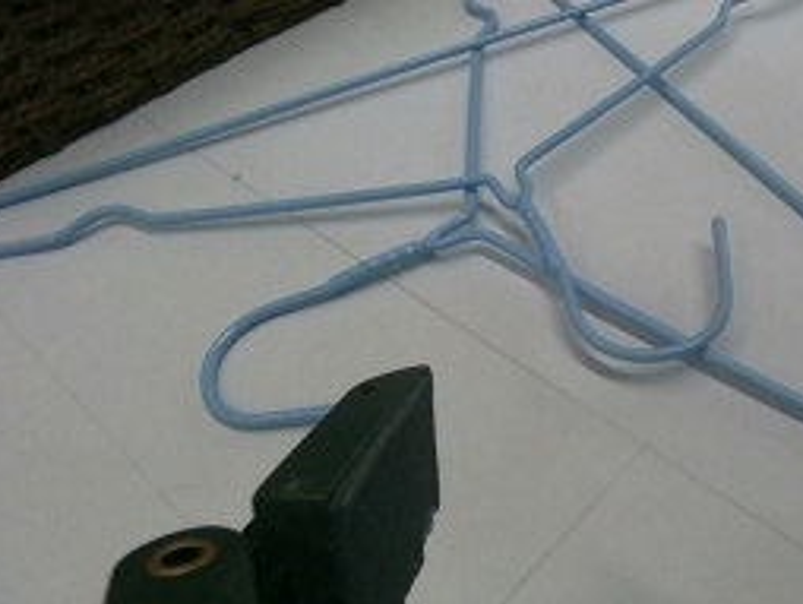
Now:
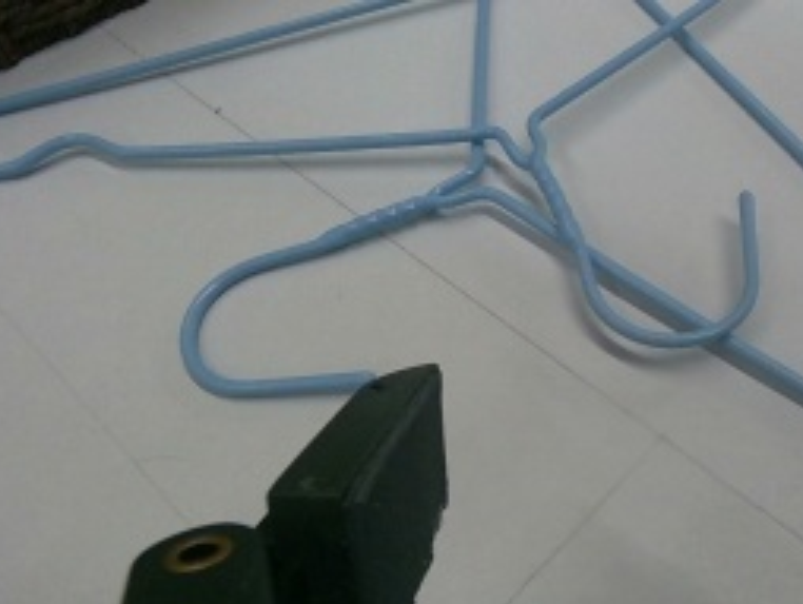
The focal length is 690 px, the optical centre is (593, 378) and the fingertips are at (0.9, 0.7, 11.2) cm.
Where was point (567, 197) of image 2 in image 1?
[552, 232]
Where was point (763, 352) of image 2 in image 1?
[740, 363]
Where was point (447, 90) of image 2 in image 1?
[443, 145]
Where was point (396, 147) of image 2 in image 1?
[396, 198]
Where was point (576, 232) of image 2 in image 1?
[561, 262]
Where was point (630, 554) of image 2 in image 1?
[617, 556]
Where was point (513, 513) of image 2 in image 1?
[504, 521]
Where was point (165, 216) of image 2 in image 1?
[189, 272]
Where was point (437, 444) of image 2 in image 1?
[429, 446]
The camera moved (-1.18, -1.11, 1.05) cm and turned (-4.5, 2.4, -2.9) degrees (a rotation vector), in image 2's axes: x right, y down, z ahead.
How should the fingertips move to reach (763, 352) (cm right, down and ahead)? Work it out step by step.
In image 1: (740, 363)
Lens distortion: small
Without the rotation = (740, 363) rotated by (4.5, -2.4, 2.9) degrees = (713, 316)
Parallax in x = 713 - 763 = -50 px
Pixels from centre = 713 - 593 = 120 px
Depth = (focal length × move right - pixels from centre × move ahead) / parallax = (690 × (-1.18) - 120 × 1.05) / (-50) = (-814.2 - 126) / (-50) = -940.2 / (-50) = 18.8 cm
Right of the camera = (x - centre x) × depth / focal length = (763 - 593) × 18.8 / 690 = 4.6 cm
Down from the camera = (y - centre y) × depth / focal length = (352 - 378) × 18.8 / 690 = -0.7 cm
From the fingertips = (right, down, depth) - fingertips = (4.6, -0.7, 18.8) - (0.9, 0.7, 11.2) = (3.7, -1.4, 7.6) cm
Between the fingers? no
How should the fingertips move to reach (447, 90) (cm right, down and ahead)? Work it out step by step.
In image 1: (443, 145)
Lens distortion: small
Without the rotation = (443, 145) rotated by (4.5, -2.4, 2.9) degrees = (421, 72)
Parallax in x = 421 - 447 = -26 px
Pixels from centre = 421 - 593 = -172 px
Depth = (focal length × move right - pixels from centre × move ahead) / parallax = (690 × (-1.18) - (-172) × 1.05) / (-26) = (-814.2 - (-180.6)) / (-26) = -633.6 / (-26) = 24.4 cm
Right of the camera = (x - centre x) × depth / focal length = (447 - 593) × 24.4 / 690 = -5.2 cm
Down from the camera = (y - centre y) × depth / focal length = (90 - 378) × 24.4 / 690 = -10.2 cm
From the fingertips = (right, down, depth) - fingertips = (-5.2, -10.2, 24.4) - (0.9, 0.7, 11.2) = (-6.1, -10.9, 13.2) cm
Between the fingers? no
